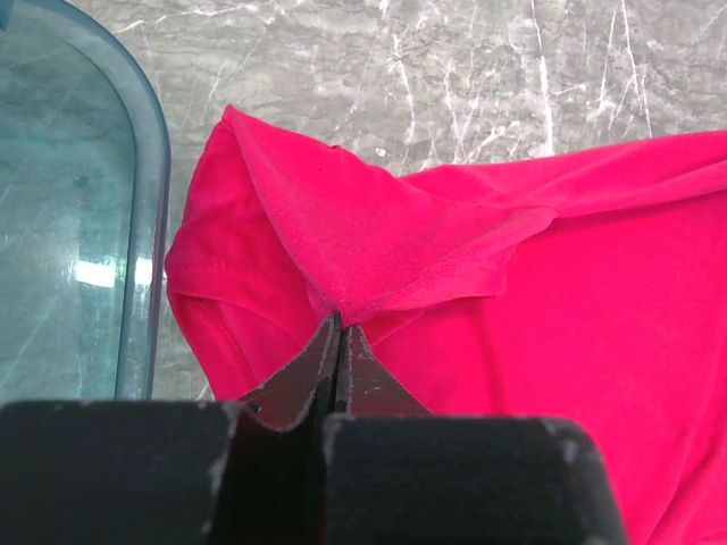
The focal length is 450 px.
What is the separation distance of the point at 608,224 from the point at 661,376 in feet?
0.438

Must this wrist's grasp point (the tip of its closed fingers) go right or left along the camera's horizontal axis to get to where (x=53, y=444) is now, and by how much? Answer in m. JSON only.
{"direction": "left", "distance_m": 0.016}

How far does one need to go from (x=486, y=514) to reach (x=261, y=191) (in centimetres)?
25.1

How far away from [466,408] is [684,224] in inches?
10.42

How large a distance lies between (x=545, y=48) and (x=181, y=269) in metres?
0.341

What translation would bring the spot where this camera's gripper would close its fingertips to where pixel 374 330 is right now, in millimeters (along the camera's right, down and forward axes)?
(14, 19, 142)

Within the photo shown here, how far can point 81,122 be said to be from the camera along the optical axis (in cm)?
26.7

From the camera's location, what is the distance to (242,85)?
297mm

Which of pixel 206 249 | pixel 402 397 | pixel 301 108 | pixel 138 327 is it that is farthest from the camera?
pixel 301 108

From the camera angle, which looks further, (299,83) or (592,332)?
(592,332)

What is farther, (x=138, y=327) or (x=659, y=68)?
(x=659, y=68)

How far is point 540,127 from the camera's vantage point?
36.2 centimetres

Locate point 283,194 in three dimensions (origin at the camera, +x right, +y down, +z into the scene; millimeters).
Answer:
(-47, -48, 264)

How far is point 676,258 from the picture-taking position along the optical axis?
1.265 feet

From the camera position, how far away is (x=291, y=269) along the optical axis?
290mm

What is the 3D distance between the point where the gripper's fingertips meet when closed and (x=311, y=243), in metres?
0.120

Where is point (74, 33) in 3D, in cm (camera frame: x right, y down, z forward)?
(-12.8, -10.8, 19.6)

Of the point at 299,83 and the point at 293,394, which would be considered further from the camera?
the point at 299,83

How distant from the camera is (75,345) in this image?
0.256m

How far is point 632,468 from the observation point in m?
0.345

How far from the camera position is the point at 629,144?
1.193 feet

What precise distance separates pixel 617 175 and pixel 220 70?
31.2 cm

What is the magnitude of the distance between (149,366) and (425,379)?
184 mm

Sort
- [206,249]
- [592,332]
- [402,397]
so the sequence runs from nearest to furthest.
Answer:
[402,397], [206,249], [592,332]

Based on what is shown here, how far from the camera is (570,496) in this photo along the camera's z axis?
0.030 metres

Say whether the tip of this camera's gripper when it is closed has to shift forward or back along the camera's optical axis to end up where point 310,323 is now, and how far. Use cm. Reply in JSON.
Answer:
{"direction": "forward", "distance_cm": 14.1}

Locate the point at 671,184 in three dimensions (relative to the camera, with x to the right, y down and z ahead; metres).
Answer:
(0.263, -0.077, 0.373)
